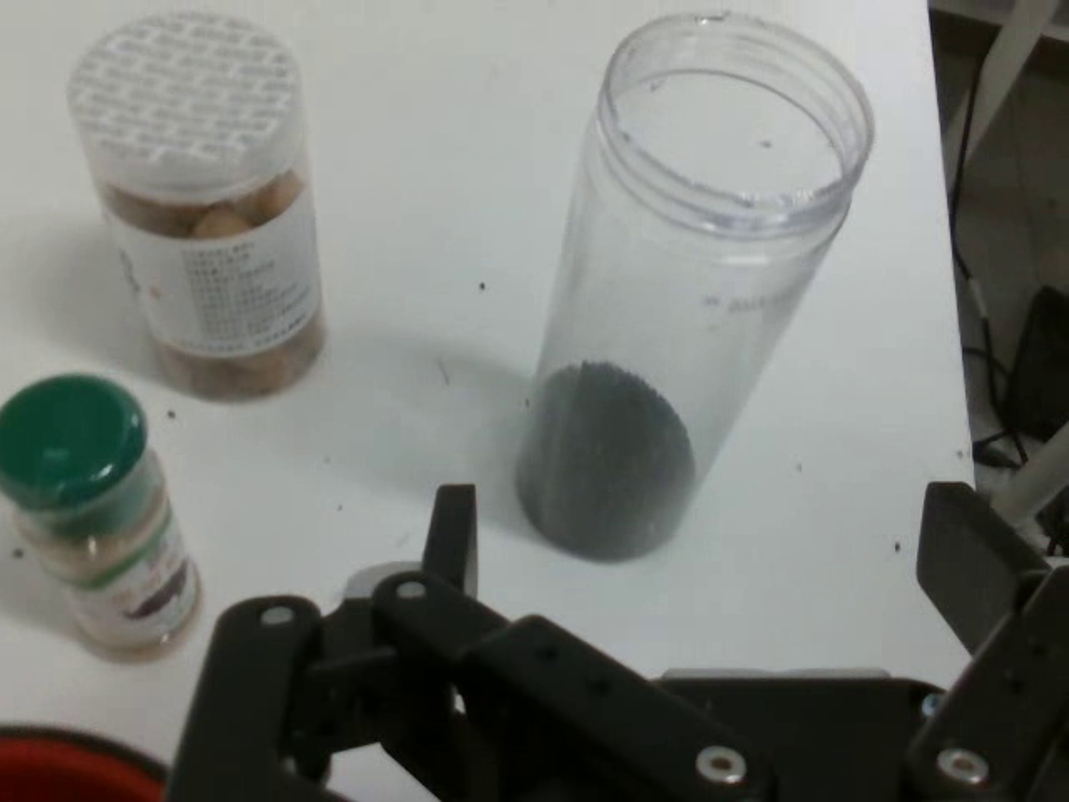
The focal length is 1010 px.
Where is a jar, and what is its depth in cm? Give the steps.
Location: (694, 286)
Edges: (561, 251), (785, 326)
Span in the image = sqrt((785 - 561)^2 + (326 - 251)^2) = 236 px
True span ≈ 5.9 cm
Depth = focal length * true span / span in the image = 1010 * 5.9 / 236 = 25.2 cm
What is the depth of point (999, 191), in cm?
126.5
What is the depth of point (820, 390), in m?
0.405
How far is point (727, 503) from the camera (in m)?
0.372
